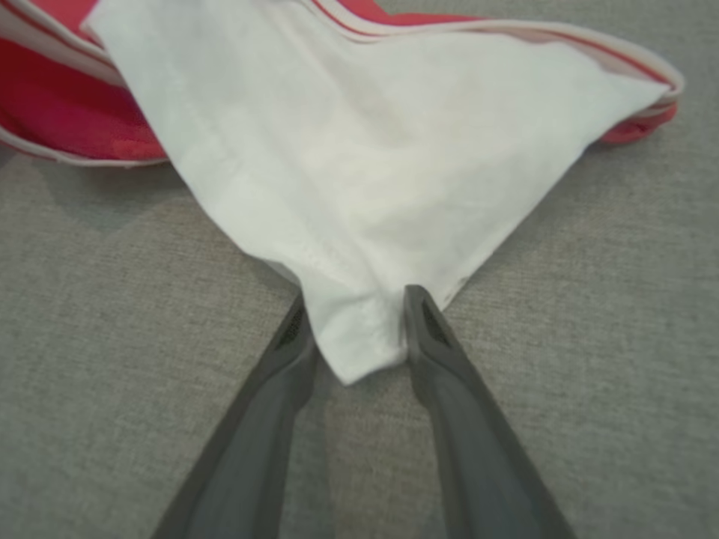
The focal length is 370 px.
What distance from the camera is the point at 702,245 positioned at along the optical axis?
0.096 m

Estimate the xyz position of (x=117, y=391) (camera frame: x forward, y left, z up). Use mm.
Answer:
(101, 68, -34)

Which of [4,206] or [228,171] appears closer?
[228,171]

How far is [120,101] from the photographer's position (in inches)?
4.35

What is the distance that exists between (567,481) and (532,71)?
10.4cm

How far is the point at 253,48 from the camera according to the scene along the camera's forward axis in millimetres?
118

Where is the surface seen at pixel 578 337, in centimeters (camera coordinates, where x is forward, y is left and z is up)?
(9.0, -5.2, -1.6)

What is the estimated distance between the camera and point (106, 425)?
9.7cm

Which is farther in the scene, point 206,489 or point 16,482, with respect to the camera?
point 16,482

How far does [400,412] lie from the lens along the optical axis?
88mm

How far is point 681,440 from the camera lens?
0.077 metres

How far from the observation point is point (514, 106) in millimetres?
103

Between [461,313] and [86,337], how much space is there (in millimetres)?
112

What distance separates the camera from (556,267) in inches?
3.88

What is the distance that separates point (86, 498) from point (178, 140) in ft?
0.318

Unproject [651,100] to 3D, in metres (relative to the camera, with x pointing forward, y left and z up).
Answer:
(0.097, -0.077, 0.044)

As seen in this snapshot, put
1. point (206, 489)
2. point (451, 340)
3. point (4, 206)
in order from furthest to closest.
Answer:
point (4, 206), point (451, 340), point (206, 489)

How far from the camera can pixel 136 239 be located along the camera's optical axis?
124 mm

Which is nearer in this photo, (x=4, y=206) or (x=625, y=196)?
(x=625, y=196)

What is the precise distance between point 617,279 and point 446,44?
86 mm

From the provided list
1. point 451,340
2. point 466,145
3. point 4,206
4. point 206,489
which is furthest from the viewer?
point 4,206

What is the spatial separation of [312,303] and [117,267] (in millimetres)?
76

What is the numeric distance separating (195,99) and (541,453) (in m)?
0.126
